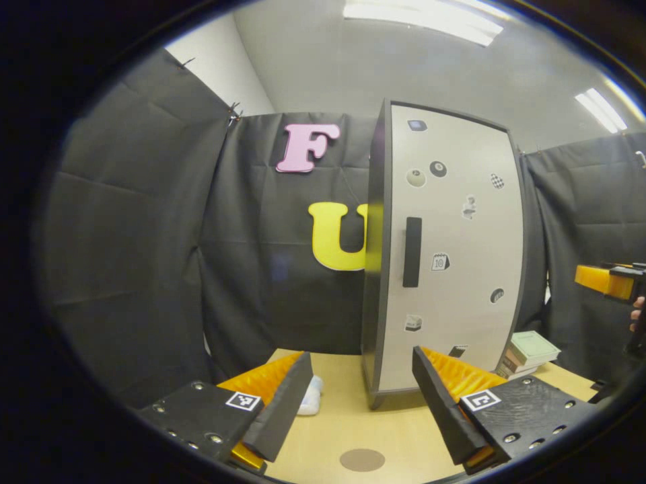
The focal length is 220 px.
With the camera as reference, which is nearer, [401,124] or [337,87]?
[401,124]

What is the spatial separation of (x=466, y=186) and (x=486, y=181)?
62 millimetres

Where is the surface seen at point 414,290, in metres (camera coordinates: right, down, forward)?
(0.168, 0.105, 0.364)

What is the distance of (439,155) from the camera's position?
36.9cm

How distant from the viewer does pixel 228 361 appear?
0.863 metres

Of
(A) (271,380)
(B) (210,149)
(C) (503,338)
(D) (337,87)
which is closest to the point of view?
(A) (271,380)

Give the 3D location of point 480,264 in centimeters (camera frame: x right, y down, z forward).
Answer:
(31.9, 5.3, 35.0)

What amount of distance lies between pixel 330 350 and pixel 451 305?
2.246 ft

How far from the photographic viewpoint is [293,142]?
3.129 feet

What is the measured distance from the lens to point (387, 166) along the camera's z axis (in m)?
0.378

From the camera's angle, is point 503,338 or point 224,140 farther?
point 224,140

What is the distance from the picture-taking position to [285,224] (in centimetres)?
89.9

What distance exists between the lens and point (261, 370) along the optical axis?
11.0 centimetres

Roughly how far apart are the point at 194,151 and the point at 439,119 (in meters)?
0.996

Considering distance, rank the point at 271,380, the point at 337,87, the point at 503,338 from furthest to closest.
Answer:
1. the point at 337,87
2. the point at 503,338
3. the point at 271,380

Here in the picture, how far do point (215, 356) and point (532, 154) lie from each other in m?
2.316

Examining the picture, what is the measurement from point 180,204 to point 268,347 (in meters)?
0.821

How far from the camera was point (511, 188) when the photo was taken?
0.344m

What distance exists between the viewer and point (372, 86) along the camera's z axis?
5.369 ft

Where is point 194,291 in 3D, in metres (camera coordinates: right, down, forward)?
(-0.570, 0.232, 0.788)

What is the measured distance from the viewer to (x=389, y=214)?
37.5 centimetres

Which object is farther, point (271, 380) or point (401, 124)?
point (401, 124)

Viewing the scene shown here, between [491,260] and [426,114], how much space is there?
41.7cm
